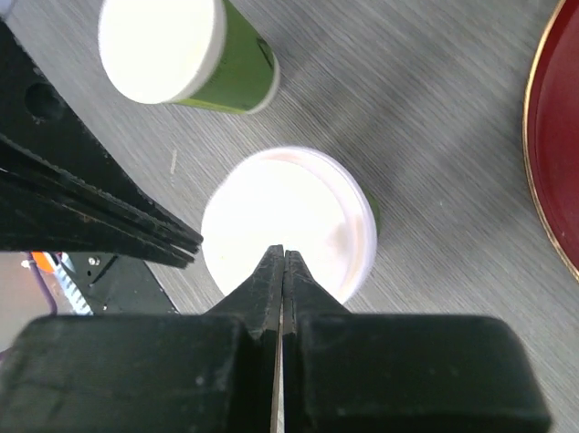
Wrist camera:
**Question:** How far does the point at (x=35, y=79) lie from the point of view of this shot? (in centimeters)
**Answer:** 7.4 cm.

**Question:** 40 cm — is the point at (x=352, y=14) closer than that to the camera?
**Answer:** Yes.

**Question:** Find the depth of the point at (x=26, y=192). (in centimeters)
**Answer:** 8.0 cm.

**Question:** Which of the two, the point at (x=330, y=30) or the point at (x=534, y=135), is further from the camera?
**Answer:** The point at (x=330, y=30).

